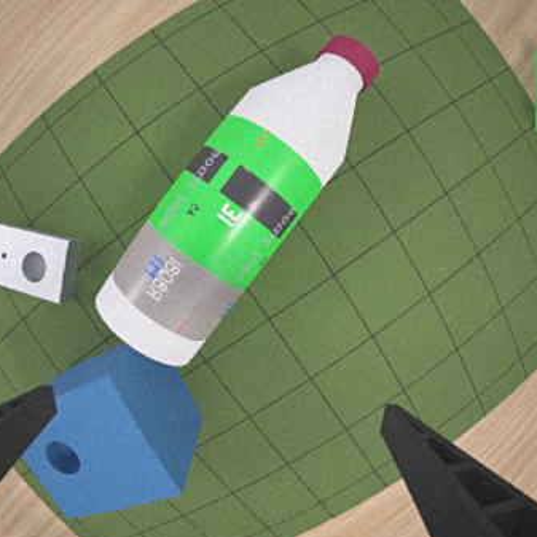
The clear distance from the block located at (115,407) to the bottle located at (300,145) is 7 mm.
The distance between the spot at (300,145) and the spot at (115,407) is 126 mm.
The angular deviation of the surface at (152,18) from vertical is 89 degrees.
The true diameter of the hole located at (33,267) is 18 mm.
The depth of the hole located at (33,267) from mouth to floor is 10 mm.
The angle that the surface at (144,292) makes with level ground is 12 degrees.
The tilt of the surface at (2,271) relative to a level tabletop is 0 degrees.
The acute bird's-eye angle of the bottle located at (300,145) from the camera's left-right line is 52 degrees.
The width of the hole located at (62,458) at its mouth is 18 mm.
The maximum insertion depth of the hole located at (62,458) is 12 mm.
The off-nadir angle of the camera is 5 degrees.
